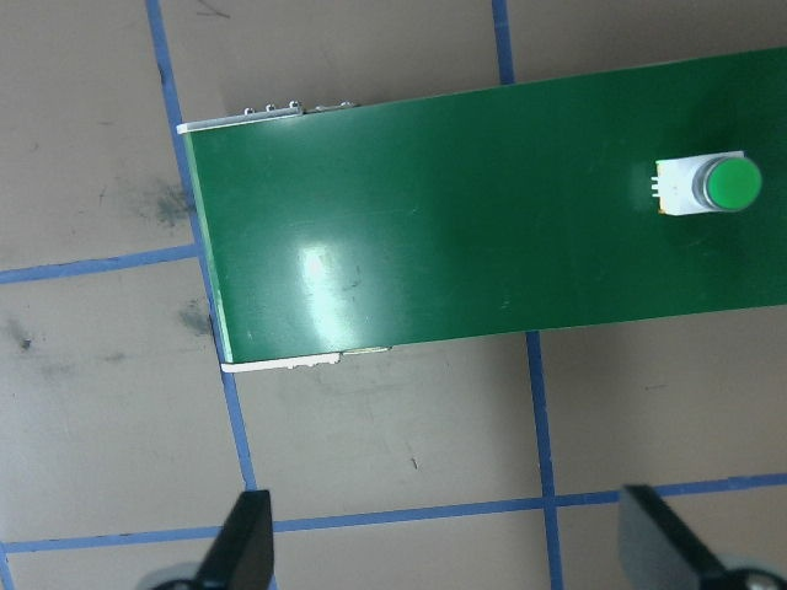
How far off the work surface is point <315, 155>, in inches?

2.7

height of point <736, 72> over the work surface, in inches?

2.5

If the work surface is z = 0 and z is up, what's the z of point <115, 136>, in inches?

0.0

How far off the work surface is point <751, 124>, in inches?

2.5

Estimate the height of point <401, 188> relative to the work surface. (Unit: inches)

2.6

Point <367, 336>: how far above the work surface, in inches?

2.7

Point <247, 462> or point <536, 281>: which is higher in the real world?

point <536, 281>

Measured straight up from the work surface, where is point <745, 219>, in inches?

2.5

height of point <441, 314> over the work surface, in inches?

2.7

